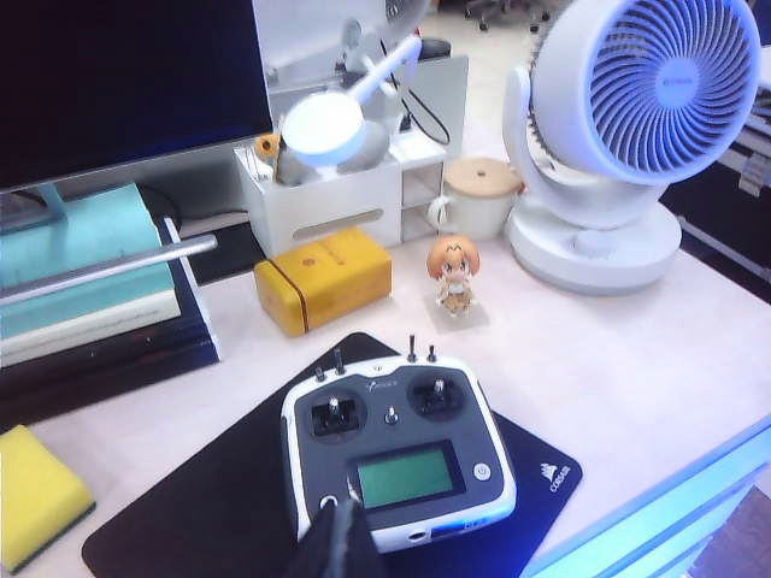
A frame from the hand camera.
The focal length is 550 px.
the sponge at (43, 499) horizontal side vs hand ... Left.
the controller from gripper fingertips ... 0.352 meters.
the sponge at (43, 499) approach depth from the gripper tips ... 0.223 meters.
